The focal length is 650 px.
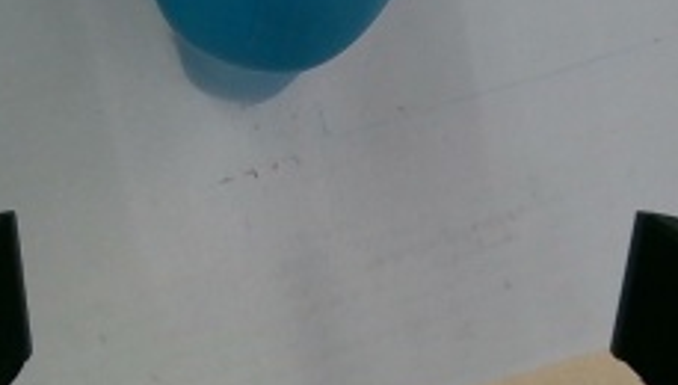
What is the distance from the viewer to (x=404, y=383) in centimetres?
27.9

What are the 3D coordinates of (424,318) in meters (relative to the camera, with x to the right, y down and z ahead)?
(0.035, 0.053, 0.278)

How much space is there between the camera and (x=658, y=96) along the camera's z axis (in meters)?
0.28

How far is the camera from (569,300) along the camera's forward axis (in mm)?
288

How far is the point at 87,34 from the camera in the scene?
0.800ft

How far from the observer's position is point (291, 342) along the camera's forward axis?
269 millimetres

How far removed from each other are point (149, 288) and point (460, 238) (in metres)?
0.13

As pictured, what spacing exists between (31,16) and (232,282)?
133mm

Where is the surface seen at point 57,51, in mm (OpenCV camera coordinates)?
(-111, -56, 242)

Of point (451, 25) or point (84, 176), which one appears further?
point (451, 25)

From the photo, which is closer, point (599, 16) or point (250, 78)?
point (250, 78)

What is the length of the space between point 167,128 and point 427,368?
0.15 meters

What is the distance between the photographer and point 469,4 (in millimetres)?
269

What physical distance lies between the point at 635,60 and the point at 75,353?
0.860 ft

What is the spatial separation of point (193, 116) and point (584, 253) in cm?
17.5

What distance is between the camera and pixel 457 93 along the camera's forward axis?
27.2cm

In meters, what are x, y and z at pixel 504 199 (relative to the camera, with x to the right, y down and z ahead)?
(0.068, 0.003, 0.279)

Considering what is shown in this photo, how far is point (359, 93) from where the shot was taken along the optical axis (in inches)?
10.43

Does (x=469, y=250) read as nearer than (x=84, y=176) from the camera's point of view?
No

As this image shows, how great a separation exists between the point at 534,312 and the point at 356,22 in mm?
157

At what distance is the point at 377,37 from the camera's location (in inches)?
10.40
